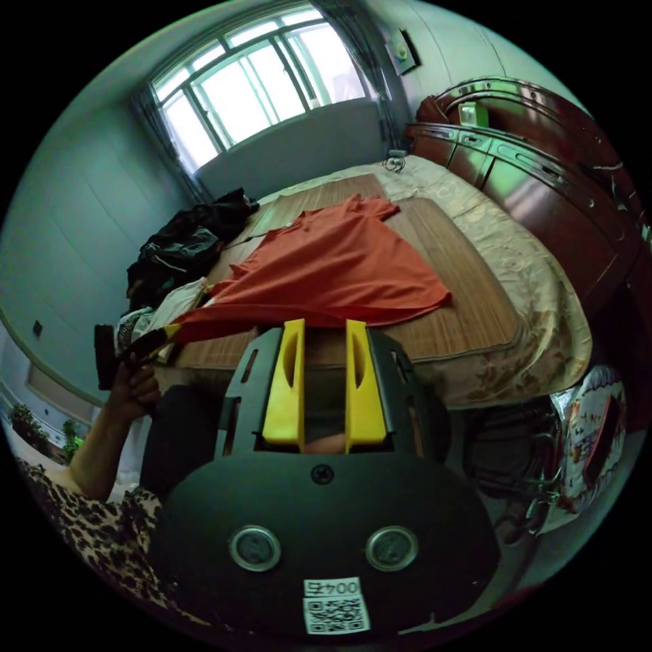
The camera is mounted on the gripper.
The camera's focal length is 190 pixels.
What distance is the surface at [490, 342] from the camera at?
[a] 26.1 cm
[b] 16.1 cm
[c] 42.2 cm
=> a
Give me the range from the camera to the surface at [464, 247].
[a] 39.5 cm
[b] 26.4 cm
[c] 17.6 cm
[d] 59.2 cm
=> a
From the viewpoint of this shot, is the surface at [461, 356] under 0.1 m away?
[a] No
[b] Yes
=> a
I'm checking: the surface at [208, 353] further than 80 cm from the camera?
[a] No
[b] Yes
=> a
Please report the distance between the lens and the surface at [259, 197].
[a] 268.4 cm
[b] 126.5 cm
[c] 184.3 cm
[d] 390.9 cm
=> c
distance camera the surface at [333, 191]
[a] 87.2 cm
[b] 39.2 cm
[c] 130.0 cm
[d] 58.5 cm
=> a
